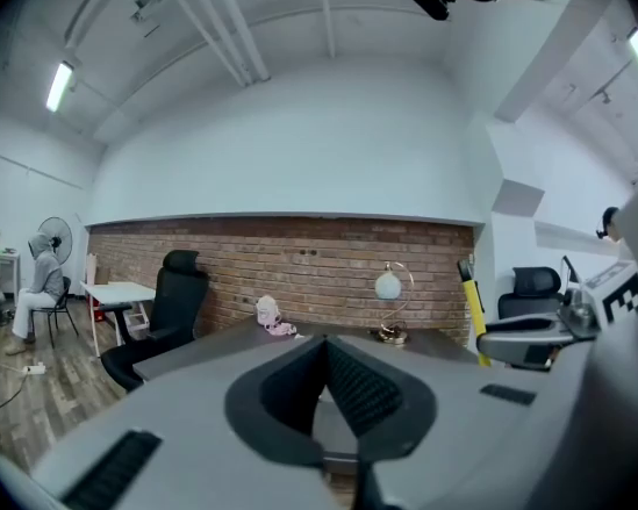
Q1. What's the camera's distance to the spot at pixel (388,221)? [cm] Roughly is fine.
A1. Maybe 104 cm.

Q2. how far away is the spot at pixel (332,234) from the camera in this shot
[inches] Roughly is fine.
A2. About 43 in.

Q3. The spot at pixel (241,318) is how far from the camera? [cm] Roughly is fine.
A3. Approximately 113 cm.

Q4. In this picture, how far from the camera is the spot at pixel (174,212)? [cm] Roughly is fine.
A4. Somewhere near 118 cm.

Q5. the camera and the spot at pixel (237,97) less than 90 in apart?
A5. yes

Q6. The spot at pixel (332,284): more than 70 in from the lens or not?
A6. no

